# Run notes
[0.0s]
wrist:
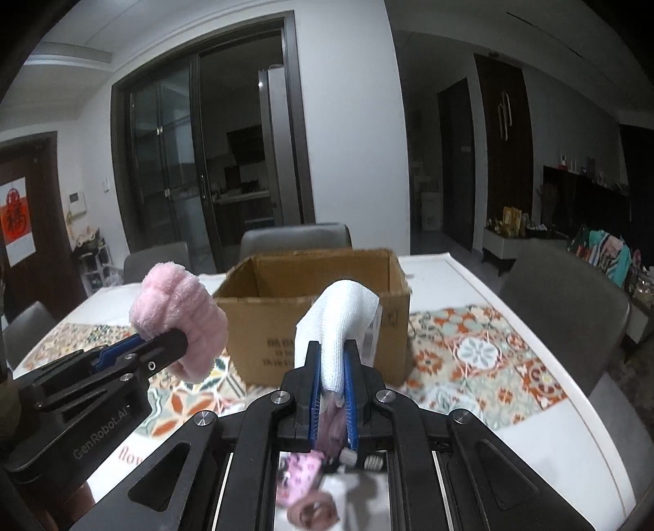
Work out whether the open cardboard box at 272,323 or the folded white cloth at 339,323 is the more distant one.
open cardboard box
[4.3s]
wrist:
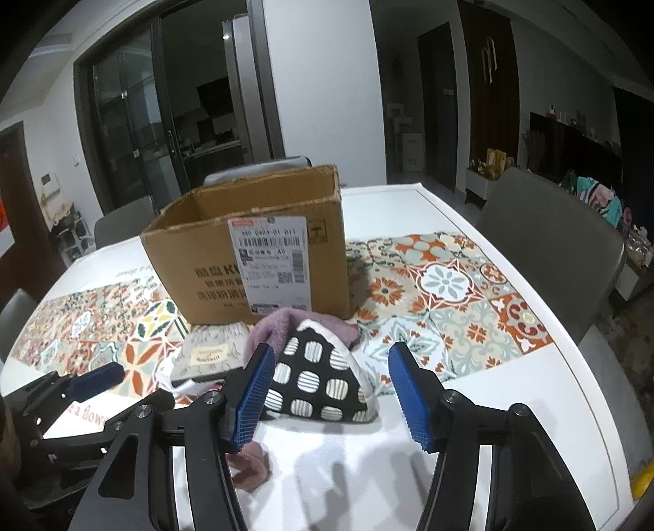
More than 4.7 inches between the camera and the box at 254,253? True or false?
true
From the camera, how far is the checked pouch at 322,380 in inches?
7.3
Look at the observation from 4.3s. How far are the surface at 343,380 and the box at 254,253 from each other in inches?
5.7
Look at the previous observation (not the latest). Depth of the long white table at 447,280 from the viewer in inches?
22.7
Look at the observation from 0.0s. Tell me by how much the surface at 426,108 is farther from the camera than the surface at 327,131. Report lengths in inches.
59.7
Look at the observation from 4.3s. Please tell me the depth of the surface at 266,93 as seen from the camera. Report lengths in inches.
42.2
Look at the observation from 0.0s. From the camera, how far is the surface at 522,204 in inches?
80.6
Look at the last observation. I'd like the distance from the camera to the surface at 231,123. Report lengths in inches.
114.2
